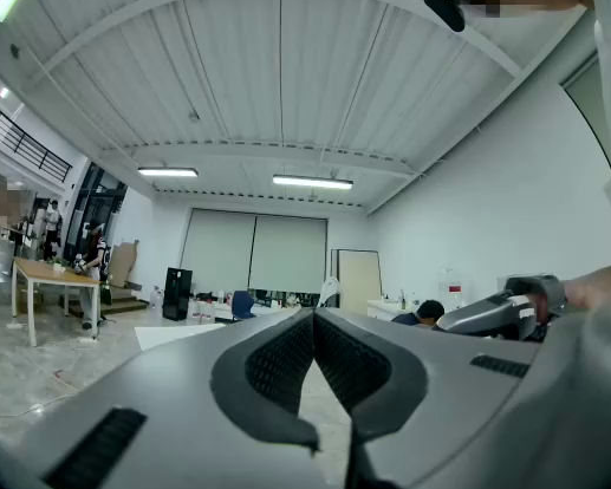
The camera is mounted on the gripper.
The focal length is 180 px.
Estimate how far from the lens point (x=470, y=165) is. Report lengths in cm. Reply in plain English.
Point (x=470, y=165) is at a depth of 152.2 cm.
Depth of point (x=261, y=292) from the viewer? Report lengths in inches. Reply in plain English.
The range from the camera to point (x=261, y=292) is 169.1 in.
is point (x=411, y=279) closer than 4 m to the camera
Yes.
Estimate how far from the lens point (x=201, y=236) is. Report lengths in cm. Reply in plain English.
The range from the camera to point (x=201, y=236) is 431.3 cm.
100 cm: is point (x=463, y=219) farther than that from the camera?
Yes.
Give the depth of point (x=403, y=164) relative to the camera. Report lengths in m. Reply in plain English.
In this image, the depth of point (x=403, y=164) is roughly 2.455 m.
